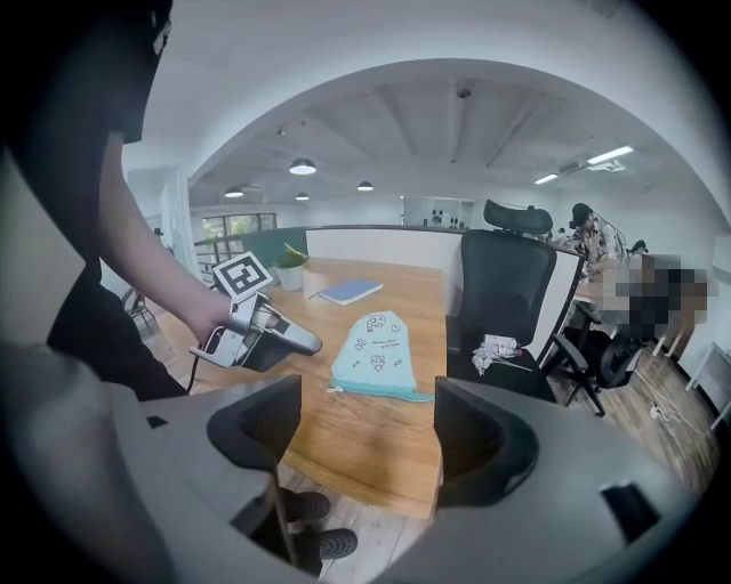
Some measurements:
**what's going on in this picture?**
a fisheye view of an office shows a wooden table with a light teal bag, a blue book and a potted plant on it, while someone on the left holds a gripper device with a square marker and other people are in the background.

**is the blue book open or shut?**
shut

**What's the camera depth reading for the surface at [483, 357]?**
~668 millimetres

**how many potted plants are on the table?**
just one

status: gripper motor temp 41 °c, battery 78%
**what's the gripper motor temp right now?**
the gripper motor is at 41 °c.

